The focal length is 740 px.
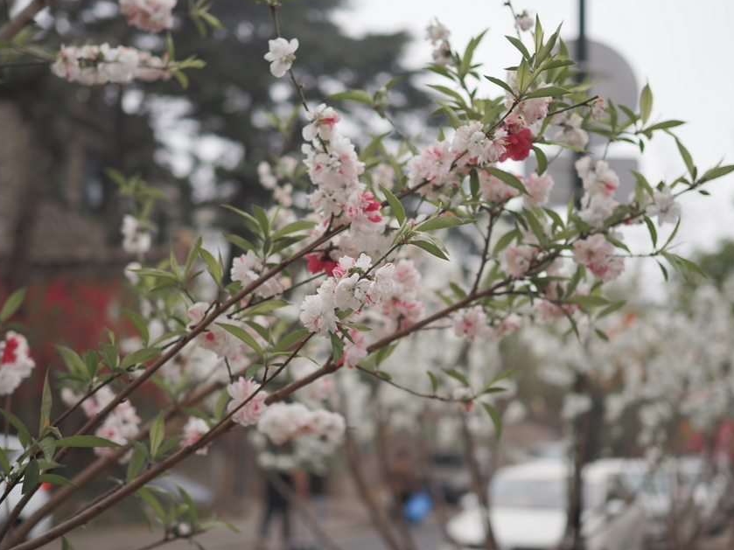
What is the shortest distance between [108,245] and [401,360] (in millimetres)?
14236

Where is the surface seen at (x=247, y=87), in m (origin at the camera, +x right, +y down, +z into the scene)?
(-2.74, -4.27, 17.06)

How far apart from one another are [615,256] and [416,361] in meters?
6.57

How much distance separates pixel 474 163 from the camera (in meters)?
1.85

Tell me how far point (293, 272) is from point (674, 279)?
10.2m

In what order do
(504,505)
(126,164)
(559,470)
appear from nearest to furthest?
1. (504,505)
2. (559,470)
3. (126,164)

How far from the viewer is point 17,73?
11.2m

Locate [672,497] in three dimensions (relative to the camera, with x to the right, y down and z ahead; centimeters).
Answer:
(296, 215, 719)

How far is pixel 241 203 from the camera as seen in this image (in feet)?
55.4

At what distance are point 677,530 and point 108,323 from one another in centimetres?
1111

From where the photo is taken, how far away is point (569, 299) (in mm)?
2104

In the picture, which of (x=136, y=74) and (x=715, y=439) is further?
(x=715, y=439)

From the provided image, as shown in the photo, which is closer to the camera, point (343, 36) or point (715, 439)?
point (715, 439)

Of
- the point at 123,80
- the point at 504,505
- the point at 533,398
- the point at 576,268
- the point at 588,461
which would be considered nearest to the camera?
the point at 576,268

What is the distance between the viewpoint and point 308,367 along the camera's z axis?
9.39 ft

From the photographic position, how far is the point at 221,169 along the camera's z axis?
631 inches

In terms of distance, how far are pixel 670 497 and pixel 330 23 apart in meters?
14.7

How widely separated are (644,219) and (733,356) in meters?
7.78

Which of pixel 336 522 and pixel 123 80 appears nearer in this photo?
pixel 123 80

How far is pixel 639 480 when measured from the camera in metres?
13.9

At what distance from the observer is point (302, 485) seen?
1298 cm

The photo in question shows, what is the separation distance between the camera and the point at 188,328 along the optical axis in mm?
1972

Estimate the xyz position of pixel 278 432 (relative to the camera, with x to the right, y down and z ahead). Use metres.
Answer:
(-0.31, 0.55, 2.58)
